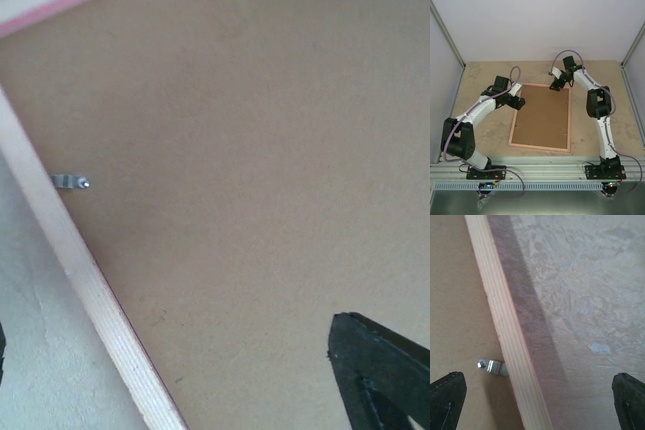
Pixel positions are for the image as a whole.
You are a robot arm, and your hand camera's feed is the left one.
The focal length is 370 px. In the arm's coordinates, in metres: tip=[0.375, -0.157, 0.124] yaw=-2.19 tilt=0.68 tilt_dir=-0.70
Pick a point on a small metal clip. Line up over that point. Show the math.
Small metal clip: pixel (69, 181)
Where the gripper would land: (154, 314)
Gap right in the image ~ -0.047 m
Gap up in the image ~ 0.073 m
Image right, in the arm's axes = (cos(yaw), sin(yaw)) = (cos(-2.19), sin(-2.19)) = (-0.580, -0.814)
Image up, in the arm's axes = (-sin(yaw), cos(yaw)) = (0.814, -0.580)
Move = gap right * image right + gap up * image up = -0.047 * (-0.580, -0.814) + 0.073 * (0.814, -0.580) = (0.087, -0.004) m
Goal = tip + move = (0.375, -0.157) + (0.087, -0.004) = (0.462, -0.161) m
Length of the move = sqrt(0.087**2 + (-0.004)**2) = 0.087 m
Lined up already (within 0.02 m)? 0.087 >= 0.02, so no
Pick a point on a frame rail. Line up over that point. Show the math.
Frame rail: pixel (56, 227)
Where the gripper would land: (154, 314)
Gap right in the image ~ -0.051 m
Gap up in the image ~ 0.046 m
Image right, in the arm's axes = (cos(yaw), sin(yaw)) = (cos(-2.19), sin(-2.19)) = (-0.580, -0.814)
Image up, in the arm's axes = (-sin(yaw), cos(yaw)) = (0.814, -0.580)
Move = gap right * image right + gap up * image up = -0.051 * (-0.580, -0.814) + 0.046 * (0.814, -0.580) = (0.067, 0.015) m
Goal = tip + move = (0.375, -0.157) + (0.067, 0.015) = (0.442, -0.142) m
Length of the move = sqrt(0.067**2 + 0.015**2) = 0.069 m
Lined up already (within 0.02 m)? 0.069 >= 0.02, so no
